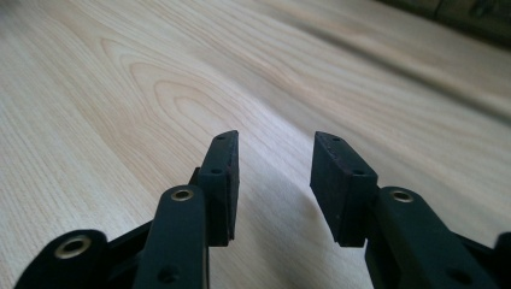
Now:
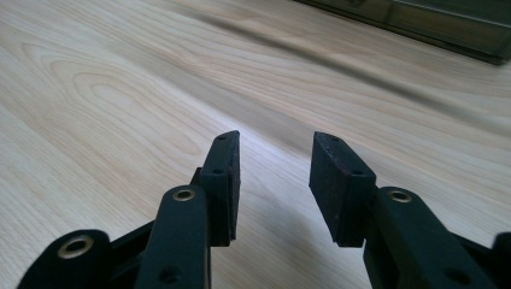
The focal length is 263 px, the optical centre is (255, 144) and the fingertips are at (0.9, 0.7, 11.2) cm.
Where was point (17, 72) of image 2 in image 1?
[94, 72]
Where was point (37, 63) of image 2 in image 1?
[116, 63]
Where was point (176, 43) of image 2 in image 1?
[274, 57]
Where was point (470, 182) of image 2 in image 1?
out of view
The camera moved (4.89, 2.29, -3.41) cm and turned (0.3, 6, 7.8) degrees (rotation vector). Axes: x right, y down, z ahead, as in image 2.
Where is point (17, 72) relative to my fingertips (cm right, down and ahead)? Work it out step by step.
Match in image 1: (94, 72)
Lens distortion: small
With the camera's turn undone = (94, 72) rotated by (-0.3, -6, -7.8) degrees = (45, 94)
Disparity in x = 45 - 17 = 28 px
Pixels from centre = 45 - 255 = -210 px
Depth = (focal length * move right - pixels from centre * move ahead) / disparity = (263 * 4.89 - (-210) * (-3.41)) / 28 = (1286.07 - 716.1) / 28 = 569.97 / 28 = 20.4 cm
Right of the camera = (x - centre x) * depth / focal length = (17 - 255) * 20.4 / 263 = -18.5 cm
Down from the camera = (y - centre y) * depth / focal length = (72 - 144) * 20.4 / 263 = -5.6 cm
Offset = (right, down, depth) - fingertips = (-18.5, -5.6, 20.4) - (0.9, 0.7, 11.2) = (-19.4, -6.3, 9.2) cm
Is that point where the fingertips would close? no
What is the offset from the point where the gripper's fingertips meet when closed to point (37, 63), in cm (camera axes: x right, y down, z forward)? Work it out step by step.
Match in image 1: (116, 63)
Lens distortion: small
With the camera's turn undone = (116, 63) rotated by (-0.3, -6, -7.8) degrees = (68, 82)
Disparity in x = 68 - 37 = 31 px
Pixels from centre = 68 - 255 = -187 px
Depth = (focal length * move right - pixels from centre * move ahead) / disparity = (263 * 4.89 - (-187) * (-3.41)) / 31 = (1286.07 - 637.67) / 31 = 648.4 / 31 = 20.9 cm
Right of the camera ≈ -17.4 cm
Down from the camera ≈ -6.6 cm
Offset = (right, down, depth) - fingertips = (-17.4, -6.6, 20.9) - (0.9, 0.7, 11.2) = (-18.3, -7.3, 9.7) cm
Is that point where the fingertips would close? no
